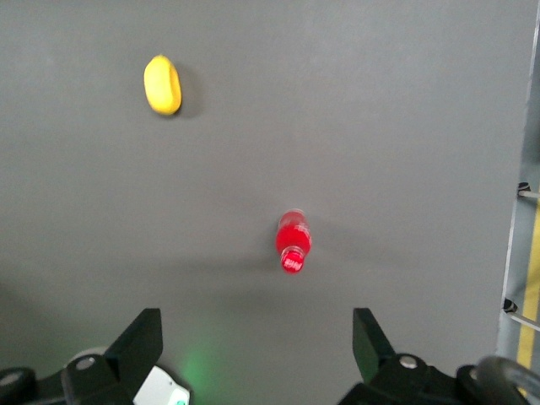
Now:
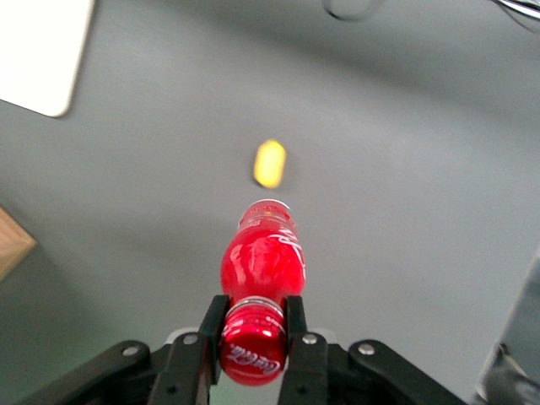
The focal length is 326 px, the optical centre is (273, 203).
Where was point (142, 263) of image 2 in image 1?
[78, 246]
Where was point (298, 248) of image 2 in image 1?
moved
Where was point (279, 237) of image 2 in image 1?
moved
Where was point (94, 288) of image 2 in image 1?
[41, 289]
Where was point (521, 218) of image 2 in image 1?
[493, 40]
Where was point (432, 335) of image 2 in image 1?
[430, 223]
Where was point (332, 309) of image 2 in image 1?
hidden
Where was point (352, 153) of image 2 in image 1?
[257, 37]
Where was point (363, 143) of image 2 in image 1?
[265, 20]
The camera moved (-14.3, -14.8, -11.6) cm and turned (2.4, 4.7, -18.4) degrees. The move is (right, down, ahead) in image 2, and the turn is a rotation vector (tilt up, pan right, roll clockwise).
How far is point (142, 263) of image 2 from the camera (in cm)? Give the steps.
Match in image 1: (78, 246)
Lens distortion: small
Without the rotation = (78, 246) rotated by (-2.4, -4.7, 18.4) degrees = (33, 190)
Shift in x = 33 - 142 = -109 px
Pixels from centre = 33 - 273 = -240 px
Depth = (focal length * move right - pixels from centre * move ahead) / shift = (326 * (-14.3) - (-240) * (-11.6)) / (-109) = (-4661.8 - 2784) / (-109) = -7445.8 / (-109) = 68.3 cm
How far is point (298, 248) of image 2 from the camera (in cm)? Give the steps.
Match in image 1: it moved, so can't triangulate
Depth by eye: about 19.0 cm
